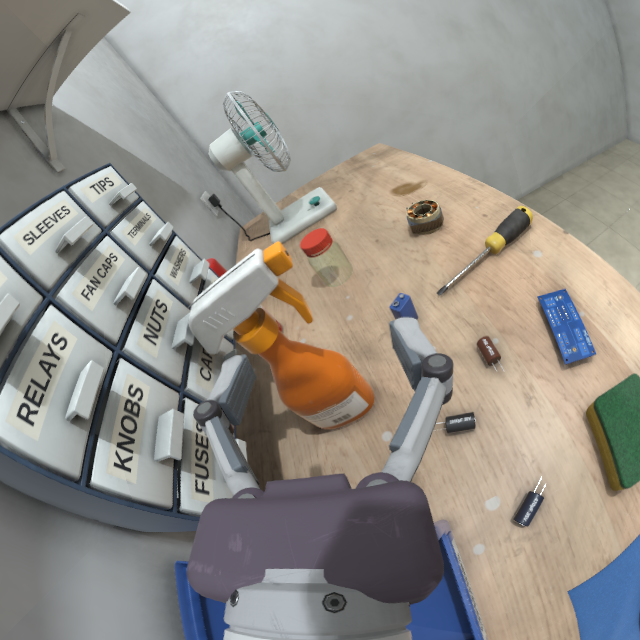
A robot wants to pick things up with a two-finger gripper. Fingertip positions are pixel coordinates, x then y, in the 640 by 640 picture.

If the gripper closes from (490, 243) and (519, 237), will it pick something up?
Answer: No

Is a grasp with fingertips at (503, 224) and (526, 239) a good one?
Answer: Yes

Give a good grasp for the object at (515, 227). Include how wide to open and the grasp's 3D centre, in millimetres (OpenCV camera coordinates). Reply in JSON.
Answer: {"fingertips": [[494, 226], [506, 262]], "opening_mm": 84, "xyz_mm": [266, -114, 335]}

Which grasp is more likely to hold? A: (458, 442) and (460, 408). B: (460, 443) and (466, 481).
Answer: A

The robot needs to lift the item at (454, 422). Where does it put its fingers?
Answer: [[458, 407], [463, 443]]

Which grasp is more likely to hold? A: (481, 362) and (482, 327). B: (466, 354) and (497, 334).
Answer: B

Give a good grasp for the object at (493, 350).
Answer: [[473, 360], [503, 346]]

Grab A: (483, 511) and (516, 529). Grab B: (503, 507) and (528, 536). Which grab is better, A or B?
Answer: B

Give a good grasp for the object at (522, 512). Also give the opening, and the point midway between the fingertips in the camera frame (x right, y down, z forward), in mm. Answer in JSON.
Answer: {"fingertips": [[510, 501], [544, 516]], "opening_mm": 40, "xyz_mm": [186, 169, 154]}

